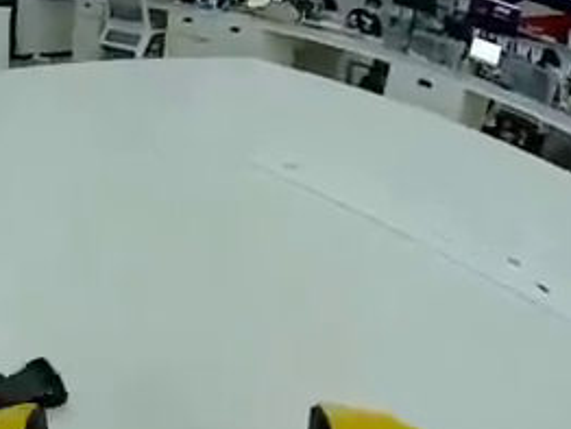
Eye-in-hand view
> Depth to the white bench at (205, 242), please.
about 262 mm
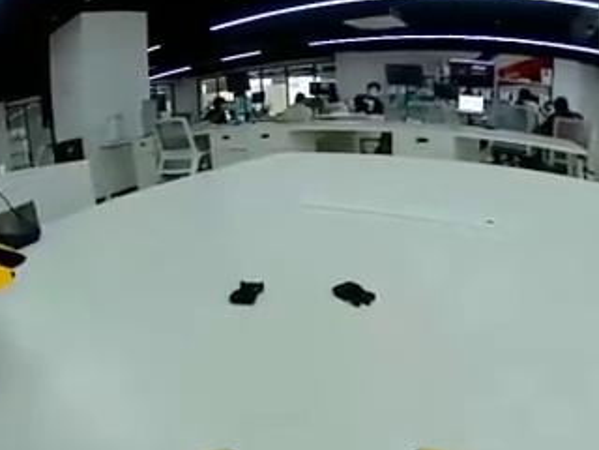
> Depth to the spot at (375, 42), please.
about 5634 mm
